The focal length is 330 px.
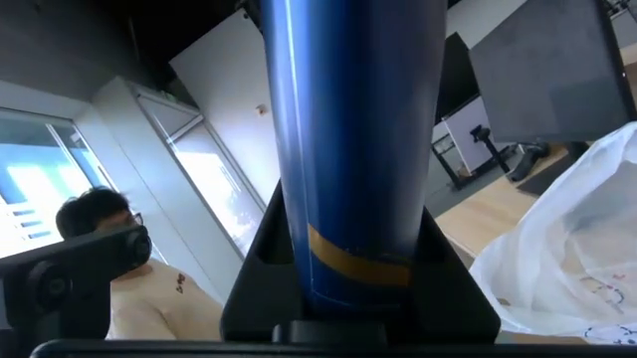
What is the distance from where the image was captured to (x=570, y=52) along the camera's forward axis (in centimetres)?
53.5

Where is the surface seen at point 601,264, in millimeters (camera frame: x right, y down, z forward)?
(393, 117, 449)

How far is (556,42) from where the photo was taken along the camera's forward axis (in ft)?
1.840

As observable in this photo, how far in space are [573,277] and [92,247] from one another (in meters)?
0.567

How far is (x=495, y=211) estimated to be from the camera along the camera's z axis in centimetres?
82.4

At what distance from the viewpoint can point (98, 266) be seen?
0.584 ft

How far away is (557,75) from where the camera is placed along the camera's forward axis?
592mm

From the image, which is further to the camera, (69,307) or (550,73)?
(550,73)

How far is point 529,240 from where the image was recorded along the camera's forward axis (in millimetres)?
522

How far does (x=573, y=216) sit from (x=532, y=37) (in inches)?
13.78

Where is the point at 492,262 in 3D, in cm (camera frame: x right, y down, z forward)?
(27.0, 12.8, 50.2)

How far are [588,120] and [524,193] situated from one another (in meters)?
0.282

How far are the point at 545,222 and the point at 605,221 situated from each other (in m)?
0.082

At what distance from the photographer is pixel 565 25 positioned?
52.4 cm

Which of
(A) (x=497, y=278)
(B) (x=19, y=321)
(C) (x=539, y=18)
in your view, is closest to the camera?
(B) (x=19, y=321)

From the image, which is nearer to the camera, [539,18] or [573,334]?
[573,334]

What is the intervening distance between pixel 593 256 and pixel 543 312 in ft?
0.454

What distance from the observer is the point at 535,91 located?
0.690 meters

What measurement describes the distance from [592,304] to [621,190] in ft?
0.646

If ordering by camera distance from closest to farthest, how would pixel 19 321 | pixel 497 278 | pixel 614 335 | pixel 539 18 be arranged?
1. pixel 19 321
2. pixel 614 335
3. pixel 497 278
4. pixel 539 18

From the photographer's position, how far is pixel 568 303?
416 mm

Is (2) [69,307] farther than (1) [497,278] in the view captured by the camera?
No

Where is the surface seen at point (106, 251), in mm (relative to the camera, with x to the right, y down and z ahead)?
(-120, 41, 183)
